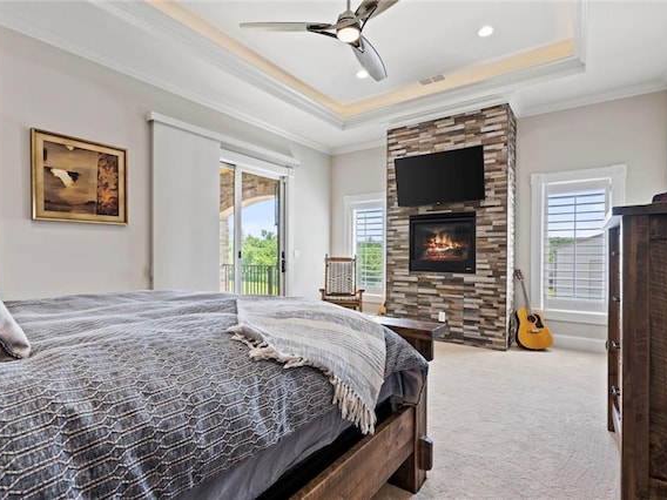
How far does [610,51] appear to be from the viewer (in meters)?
3.20

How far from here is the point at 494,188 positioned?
4198 mm

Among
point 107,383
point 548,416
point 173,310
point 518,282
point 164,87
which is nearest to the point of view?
point 107,383

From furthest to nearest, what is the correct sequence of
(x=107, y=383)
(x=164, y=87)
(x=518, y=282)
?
(x=518, y=282) > (x=164, y=87) > (x=107, y=383)

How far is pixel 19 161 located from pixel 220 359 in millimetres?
2859

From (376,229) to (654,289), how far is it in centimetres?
455

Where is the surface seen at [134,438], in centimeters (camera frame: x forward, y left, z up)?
(64, 36, -34)

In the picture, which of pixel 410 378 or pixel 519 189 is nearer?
pixel 410 378

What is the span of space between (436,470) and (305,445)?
1051 millimetres

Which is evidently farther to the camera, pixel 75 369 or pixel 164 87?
pixel 164 87

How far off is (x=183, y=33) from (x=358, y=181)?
3399mm

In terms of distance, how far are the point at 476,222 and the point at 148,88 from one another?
3.79m

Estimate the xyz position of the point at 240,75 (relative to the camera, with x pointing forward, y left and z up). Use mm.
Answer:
(3569, 930, 1733)

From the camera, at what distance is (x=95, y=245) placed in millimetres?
3057

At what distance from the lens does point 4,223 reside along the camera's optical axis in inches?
101

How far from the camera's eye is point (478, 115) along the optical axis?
4279mm

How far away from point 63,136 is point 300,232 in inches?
124

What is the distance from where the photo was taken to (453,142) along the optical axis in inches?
176

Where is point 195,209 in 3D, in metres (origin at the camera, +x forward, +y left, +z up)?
(3.84, 1.48, 0.43)

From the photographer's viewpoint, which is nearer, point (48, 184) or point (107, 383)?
point (107, 383)

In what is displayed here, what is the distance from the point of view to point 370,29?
10.6 feet

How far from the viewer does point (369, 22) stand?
3.13m

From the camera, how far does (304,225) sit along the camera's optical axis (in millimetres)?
5536
